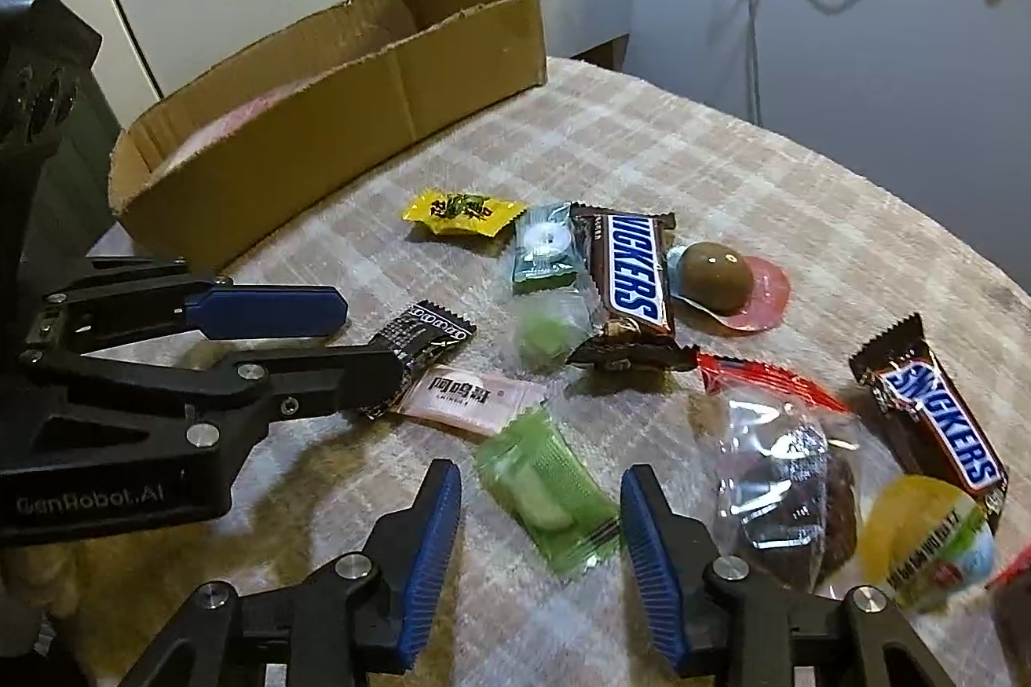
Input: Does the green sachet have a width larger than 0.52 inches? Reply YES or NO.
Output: YES
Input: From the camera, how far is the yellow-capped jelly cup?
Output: 4 inches
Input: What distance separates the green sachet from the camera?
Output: 5 inches
